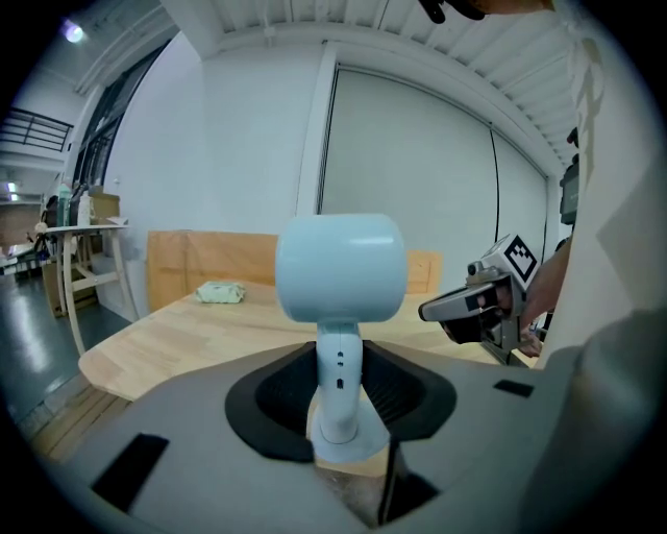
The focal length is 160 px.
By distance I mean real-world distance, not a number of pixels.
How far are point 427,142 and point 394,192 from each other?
1.993 ft

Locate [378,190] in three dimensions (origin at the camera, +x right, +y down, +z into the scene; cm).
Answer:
(31.9, -54.9, 106.1)

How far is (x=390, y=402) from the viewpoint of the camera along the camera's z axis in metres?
0.068

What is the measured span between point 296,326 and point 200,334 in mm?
272

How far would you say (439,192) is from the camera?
3.559 ft

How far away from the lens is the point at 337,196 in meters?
1.055

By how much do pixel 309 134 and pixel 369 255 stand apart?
1.040 meters

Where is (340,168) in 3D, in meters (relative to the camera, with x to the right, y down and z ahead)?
(0.037, -0.698, 1.023)

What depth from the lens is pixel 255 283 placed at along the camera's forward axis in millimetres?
805

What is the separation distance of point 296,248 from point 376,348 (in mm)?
83

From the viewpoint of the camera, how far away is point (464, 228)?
1.142m

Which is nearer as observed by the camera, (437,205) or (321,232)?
(321,232)

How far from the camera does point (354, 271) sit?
0.264ft

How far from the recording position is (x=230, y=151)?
0.751m

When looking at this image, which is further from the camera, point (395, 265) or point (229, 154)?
point (229, 154)

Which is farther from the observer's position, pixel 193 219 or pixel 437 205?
pixel 437 205

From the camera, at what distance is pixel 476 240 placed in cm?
116.4
